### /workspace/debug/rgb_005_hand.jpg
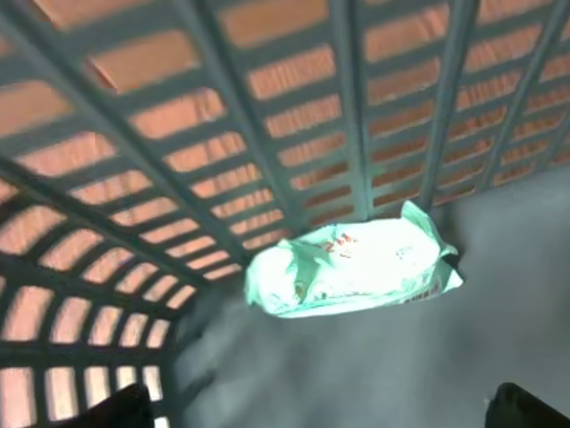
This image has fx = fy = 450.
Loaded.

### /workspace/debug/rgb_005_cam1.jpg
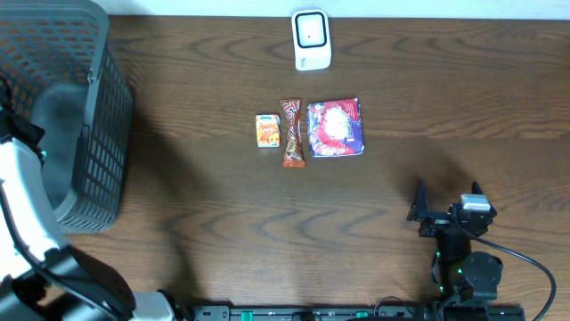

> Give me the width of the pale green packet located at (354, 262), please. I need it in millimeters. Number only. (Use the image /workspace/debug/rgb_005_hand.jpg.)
49
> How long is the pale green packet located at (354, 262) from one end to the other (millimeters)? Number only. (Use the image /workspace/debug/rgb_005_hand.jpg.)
113
